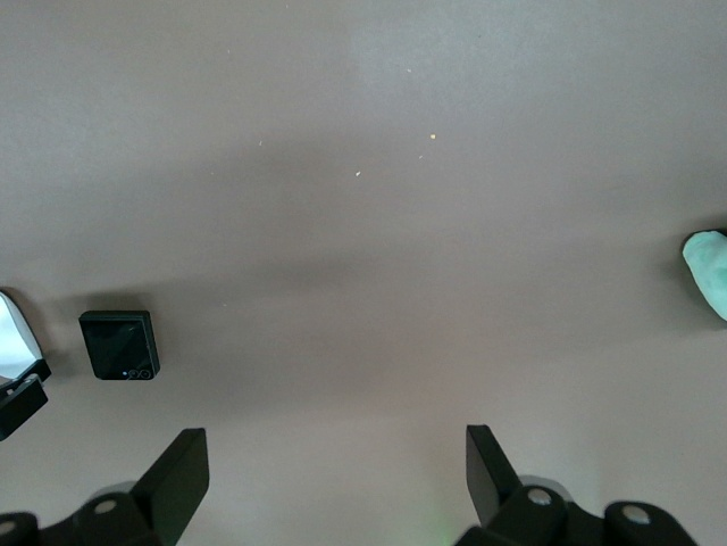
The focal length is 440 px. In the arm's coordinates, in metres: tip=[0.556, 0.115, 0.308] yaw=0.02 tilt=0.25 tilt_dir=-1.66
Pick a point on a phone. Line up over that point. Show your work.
Phone: at (118, 345)
Going straight down, the gripper lands at: (360, 225)
Error right in the image ≈ -0.271 m
Error up in the image ≈ -0.131 m
Image right, in the arm's axes = (cos(yaw), sin(yaw)) = (cos(0.02), sin(0.02)) = (1.000, 0.020)
Image up, in the arm's axes = (-sin(yaw), cos(yaw)) = (-0.020, 1.000)
Move = error right × image right + error up × image up = -0.271 × (1.000, 0.020) + (-0.131) × (-0.020, 1.000) = (-0.268, -0.136) m
Target = tip + move = (0.556, 0.115) + (-0.268, -0.136) = (0.288, -0.021) m
Length of the move = √((-0.268)² + (-0.136)²) = 0.301 m
Already lined up (within 0.02 m)? 0.301 ≥ 0.02, so no
